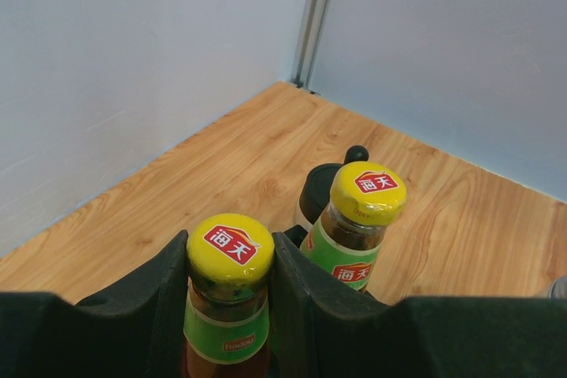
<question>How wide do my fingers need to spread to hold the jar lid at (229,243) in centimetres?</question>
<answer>approx. 3.0 cm</answer>
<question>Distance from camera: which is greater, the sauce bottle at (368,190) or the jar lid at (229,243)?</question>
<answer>the sauce bottle</answer>
